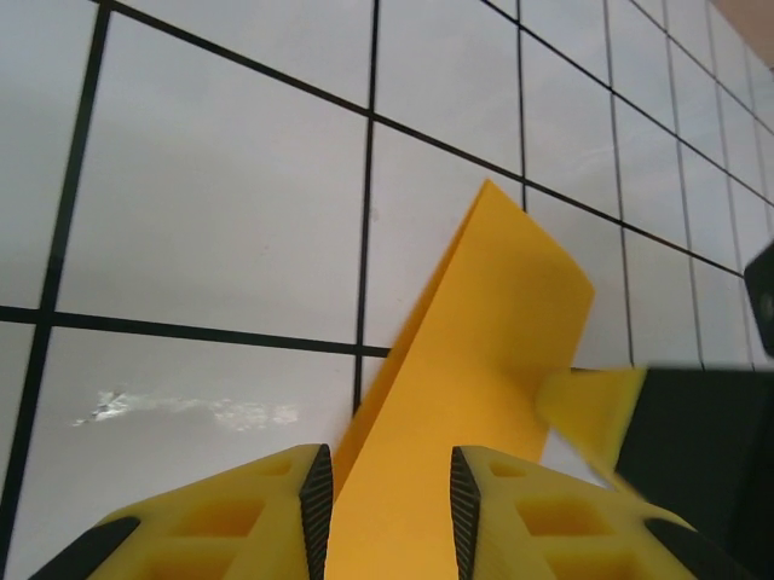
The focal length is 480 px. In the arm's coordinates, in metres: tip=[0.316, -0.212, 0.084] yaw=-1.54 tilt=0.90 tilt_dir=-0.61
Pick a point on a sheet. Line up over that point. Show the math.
Sheet: at (484, 351)
Where the gripper would land: (248, 439)
Error right in the image ≈ 0.108 m
Error up in the image ≈ 0.035 m
Image right, in the arm's axes = (cos(yaw), sin(yaw)) = (cos(-1.54), sin(-1.54)) = (0.031, -1.000)
Image up, in the arm's axes = (-sin(yaw), cos(yaw)) = (1.000, 0.031)
Move = error right × image right + error up × image up = 0.108 × (0.031, -1.000) + 0.035 × (1.000, 0.031) = (0.038, -0.107) m
New position = tip + move = (0.316, -0.212) + (0.038, -0.107) = (0.354, -0.319) m
Distance to move = √(0.038² + (-0.107)²) = 0.114 m
Lined up before moving (within 0.02 m)? 0.114 ≥ 0.02, so no
